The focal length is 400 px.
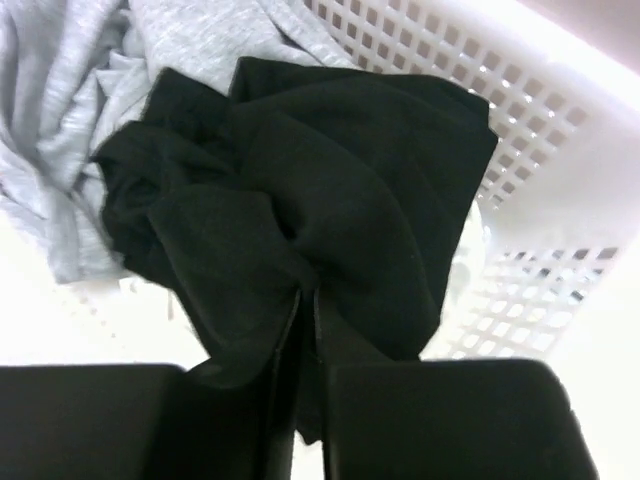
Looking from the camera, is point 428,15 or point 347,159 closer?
point 347,159

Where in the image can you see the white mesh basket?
(560, 150)

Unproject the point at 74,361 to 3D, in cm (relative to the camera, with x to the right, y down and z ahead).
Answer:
(-15.9, 7.6, 25.0)

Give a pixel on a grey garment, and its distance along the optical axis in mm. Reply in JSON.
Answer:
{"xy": [70, 120], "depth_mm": 227}

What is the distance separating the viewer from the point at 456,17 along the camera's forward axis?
0.532ft

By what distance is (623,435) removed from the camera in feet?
0.694

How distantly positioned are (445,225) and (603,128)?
0.069m

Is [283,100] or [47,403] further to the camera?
[283,100]

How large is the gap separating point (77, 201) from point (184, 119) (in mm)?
98

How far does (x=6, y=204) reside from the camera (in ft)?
0.753

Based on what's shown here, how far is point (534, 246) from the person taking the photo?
0.194 metres

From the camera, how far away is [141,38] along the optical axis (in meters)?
0.212

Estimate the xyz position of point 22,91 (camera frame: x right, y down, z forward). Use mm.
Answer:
(-167, -85, 217)

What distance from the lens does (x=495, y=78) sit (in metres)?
0.168

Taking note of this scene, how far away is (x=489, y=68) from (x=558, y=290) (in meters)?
0.098

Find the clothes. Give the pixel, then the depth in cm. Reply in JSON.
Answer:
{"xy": [330, 190], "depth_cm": 14.1}

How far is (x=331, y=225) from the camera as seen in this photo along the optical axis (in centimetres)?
13.4

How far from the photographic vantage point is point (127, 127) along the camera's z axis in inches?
7.73

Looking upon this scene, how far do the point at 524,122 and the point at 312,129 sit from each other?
9.6 cm
